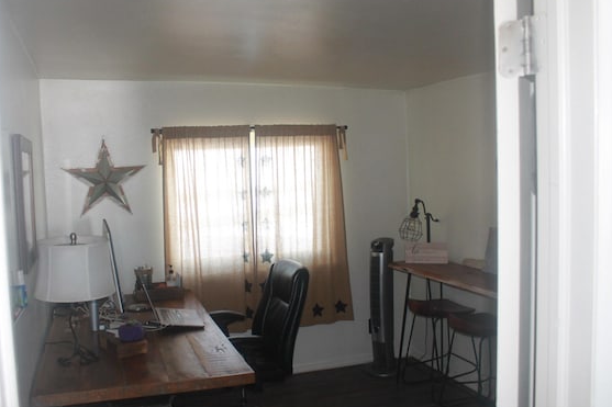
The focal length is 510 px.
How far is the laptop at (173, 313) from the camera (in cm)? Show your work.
Opposite edges: (143, 293), (205, 323)
Actual span: about 40.3 cm
Apparent span = sqrt((205 - 143)^2 + (323 - 293)^2) = 69 px
Distance from the camera = focal length * actual span / apparent span = 510 * 40.3 / 69 = 297.9 cm
